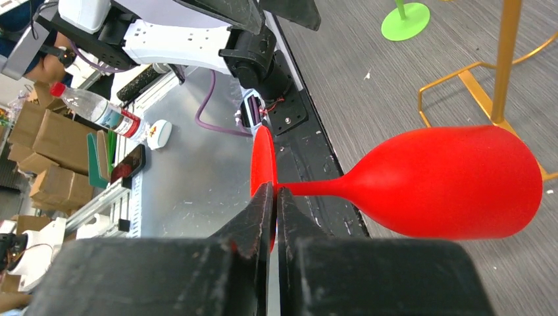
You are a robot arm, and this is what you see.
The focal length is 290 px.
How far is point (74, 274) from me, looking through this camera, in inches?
Somewhere near 1.2 in.
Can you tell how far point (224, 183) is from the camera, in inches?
Depth: 21.6 in.
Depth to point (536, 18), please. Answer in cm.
Maybe 35.9 cm.
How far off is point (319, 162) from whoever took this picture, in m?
Point (319, 162) sits about 0.453 m away.
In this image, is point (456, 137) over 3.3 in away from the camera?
Yes
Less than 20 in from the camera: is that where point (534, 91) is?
Yes
